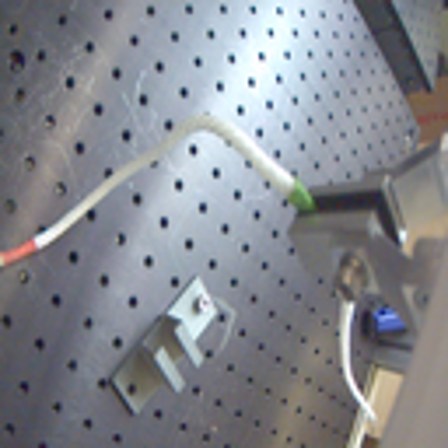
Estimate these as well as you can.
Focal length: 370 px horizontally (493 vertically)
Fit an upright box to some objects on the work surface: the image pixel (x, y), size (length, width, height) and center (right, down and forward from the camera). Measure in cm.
silver metal bracket: [152, 365], [9.2, 3.2, 2.9], [-3.8, 6.9, 26.3] cm

